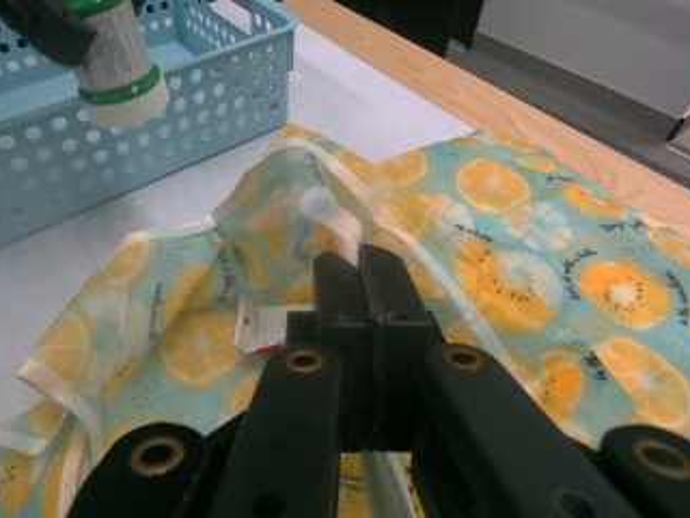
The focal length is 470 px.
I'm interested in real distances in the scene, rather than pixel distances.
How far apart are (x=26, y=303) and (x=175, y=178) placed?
0.13m

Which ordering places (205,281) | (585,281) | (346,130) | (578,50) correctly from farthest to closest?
(578,50) → (346,130) → (585,281) → (205,281)

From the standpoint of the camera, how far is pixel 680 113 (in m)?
1.40

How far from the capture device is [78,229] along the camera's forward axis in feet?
0.98

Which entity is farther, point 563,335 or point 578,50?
point 578,50

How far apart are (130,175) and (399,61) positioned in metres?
0.32

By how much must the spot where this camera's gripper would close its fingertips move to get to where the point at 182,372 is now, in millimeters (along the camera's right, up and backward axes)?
(-84, -52, -123)

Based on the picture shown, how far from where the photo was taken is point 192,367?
0.24 metres

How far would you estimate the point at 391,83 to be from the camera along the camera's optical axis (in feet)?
1.42

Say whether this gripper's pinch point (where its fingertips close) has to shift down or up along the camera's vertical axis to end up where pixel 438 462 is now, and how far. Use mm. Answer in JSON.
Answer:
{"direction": "down", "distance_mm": 25}

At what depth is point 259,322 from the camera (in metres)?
0.25

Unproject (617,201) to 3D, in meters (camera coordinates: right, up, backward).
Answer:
(0.185, 0.039, -0.331)

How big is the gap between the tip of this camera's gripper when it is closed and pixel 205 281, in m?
0.15

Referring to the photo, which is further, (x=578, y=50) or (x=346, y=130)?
(x=578, y=50)

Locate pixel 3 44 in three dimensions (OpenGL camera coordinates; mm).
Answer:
(-298, 188, -385)

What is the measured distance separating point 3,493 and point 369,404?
0.20 metres

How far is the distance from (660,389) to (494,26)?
5.747ft

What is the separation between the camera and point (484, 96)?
462 millimetres

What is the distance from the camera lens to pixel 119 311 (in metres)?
0.21

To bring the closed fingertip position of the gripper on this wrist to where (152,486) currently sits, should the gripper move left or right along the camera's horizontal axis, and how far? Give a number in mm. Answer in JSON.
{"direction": "left", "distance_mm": 23}

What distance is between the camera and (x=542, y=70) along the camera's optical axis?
163.8 centimetres

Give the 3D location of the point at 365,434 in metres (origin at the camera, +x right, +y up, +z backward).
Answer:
(0.004, -0.031, -0.084)

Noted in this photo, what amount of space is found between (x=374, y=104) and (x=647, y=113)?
139.0 centimetres

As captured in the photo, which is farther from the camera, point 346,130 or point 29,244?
point 346,130

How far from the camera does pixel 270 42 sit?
1.044 feet

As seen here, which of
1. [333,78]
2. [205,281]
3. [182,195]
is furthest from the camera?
[333,78]

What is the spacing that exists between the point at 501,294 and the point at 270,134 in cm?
21.6
